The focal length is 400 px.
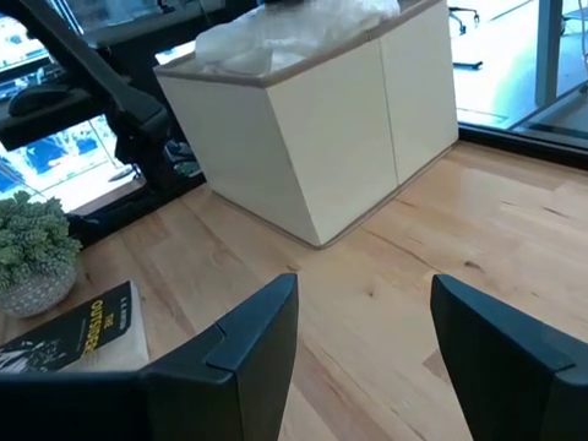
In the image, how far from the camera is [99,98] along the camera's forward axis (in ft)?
2.044

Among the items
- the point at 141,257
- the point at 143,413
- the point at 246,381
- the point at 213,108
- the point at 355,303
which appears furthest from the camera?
the point at 141,257

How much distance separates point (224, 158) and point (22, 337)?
32.1 cm

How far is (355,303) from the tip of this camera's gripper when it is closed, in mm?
290

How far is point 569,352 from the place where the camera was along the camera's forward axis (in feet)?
0.194

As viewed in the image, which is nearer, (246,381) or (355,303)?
(246,381)

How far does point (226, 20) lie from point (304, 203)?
0.841 meters

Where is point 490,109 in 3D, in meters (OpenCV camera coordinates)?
(1.322, -0.745, 2.535)

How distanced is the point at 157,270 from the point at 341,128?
0.314 metres

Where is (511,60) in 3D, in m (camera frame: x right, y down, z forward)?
(1.800, -1.325, 3.101)

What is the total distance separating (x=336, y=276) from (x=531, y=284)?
0.625 feet

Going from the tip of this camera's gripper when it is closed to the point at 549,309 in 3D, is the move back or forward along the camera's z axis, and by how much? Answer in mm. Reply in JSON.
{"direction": "forward", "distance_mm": 206}

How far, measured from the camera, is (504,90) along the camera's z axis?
2707mm

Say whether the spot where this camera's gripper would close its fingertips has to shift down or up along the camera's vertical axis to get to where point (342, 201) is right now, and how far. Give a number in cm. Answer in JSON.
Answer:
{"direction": "up", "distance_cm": 4.1}

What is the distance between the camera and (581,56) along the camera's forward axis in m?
2.725

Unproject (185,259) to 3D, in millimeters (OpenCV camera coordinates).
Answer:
(-145, 52, 550)

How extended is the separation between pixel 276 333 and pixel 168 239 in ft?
1.837

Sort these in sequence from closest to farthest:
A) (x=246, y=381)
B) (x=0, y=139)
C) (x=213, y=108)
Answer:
(x=246, y=381) → (x=213, y=108) → (x=0, y=139)

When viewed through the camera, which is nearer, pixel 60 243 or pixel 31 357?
pixel 31 357

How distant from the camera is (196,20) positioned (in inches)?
40.72

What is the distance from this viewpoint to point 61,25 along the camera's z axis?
59.4 cm

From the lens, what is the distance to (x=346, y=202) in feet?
1.529

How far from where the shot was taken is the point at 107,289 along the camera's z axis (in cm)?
55.0

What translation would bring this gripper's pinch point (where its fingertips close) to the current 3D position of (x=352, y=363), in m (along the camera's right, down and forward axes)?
(0.030, 0.103, 0.227)

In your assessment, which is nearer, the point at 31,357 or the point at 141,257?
the point at 31,357

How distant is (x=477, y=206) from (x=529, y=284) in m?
0.131

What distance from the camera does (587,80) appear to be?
2.382 metres
